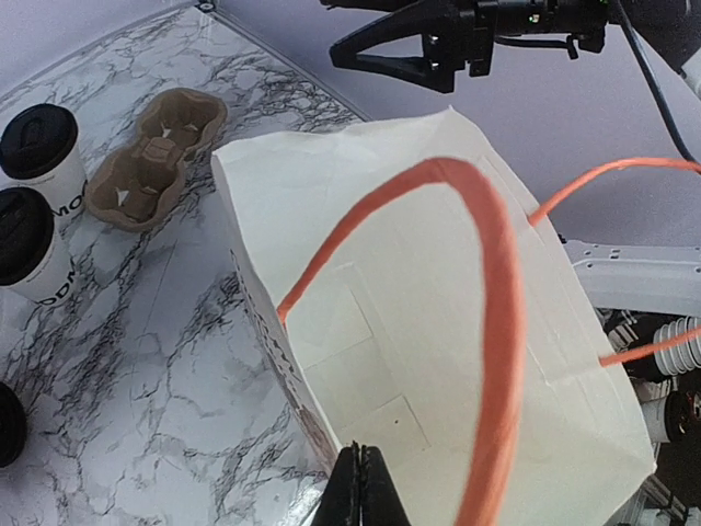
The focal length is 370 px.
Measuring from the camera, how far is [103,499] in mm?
248

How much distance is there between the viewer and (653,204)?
0.42 m

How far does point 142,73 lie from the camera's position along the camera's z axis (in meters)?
0.44

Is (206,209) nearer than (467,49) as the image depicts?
No

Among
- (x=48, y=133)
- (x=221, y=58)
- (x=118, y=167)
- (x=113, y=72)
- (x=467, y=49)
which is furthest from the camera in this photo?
(x=221, y=58)

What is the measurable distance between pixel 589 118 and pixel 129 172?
0.59 meters

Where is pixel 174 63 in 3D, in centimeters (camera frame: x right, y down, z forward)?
(-28.7, -32.6, 47.1)

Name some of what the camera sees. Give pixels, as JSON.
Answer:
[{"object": "white paper bag", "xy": [438, 329]}]

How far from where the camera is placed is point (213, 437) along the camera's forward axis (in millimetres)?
311

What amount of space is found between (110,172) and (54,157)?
0.09m

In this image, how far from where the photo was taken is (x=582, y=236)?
1.752 ft

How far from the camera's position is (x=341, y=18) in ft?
1.64

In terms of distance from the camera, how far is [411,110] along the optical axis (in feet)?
1.82

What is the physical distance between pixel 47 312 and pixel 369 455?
1.270ft

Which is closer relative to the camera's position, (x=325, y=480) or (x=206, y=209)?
(x=325, y=480)

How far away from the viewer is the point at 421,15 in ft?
0.56

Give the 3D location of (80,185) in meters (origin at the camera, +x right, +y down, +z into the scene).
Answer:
(-0.299, -0.092, 0.316)

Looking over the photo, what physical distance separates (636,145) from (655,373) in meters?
0.37
